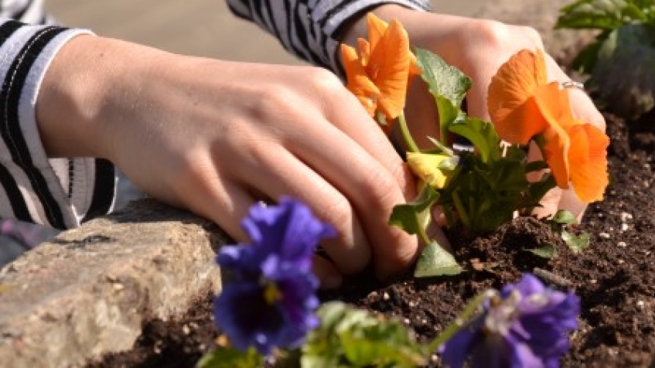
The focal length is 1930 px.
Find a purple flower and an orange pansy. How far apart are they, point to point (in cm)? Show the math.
Purple flower: at (271, 278), depth ≈ 61.5 cm
Orange pansy: at (550, 121), depth ≈ 73.4 cm
Gap in the image plane ≈ 11.0 cm
Depth gap = 73.4 - 61.5 = 11.9 cm
Straight-line distance = sqrt(gap in the image plane^2 + depth gap^2) = sqrt(11.0^2 + 11.9^2) = 16.2 cm
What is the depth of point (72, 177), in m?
0.825
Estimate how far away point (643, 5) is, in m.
0.972
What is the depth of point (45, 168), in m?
0.801
